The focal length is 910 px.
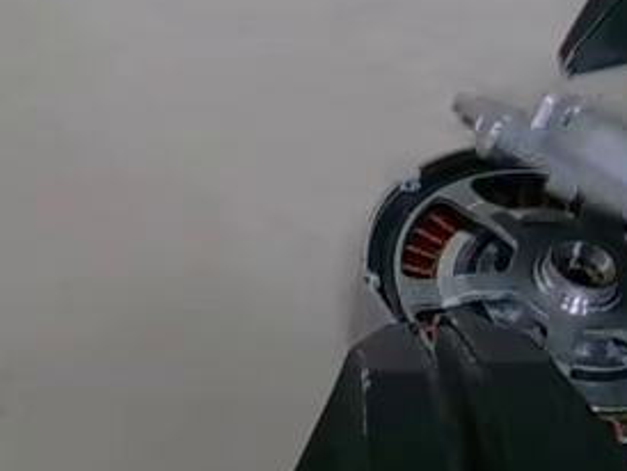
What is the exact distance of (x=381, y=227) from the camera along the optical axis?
0.618ft

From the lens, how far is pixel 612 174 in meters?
0.175

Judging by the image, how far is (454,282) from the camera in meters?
0.178

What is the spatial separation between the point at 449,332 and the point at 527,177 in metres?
0.119

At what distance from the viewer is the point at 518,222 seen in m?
0.187

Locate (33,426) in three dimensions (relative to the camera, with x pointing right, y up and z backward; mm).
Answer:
(-52, -35, -167)

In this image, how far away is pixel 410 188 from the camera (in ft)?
0.634

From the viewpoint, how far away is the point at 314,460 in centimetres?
7.4

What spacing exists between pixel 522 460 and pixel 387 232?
120 millimetres

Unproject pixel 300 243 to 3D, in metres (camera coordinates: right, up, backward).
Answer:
(-0.003, -0.002, -0.212)

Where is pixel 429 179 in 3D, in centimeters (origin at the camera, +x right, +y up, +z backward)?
(2.5, 1.2, -19.5)

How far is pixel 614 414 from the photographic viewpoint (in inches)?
6.45

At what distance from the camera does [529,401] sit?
0.242ft

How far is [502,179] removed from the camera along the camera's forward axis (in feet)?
0.645
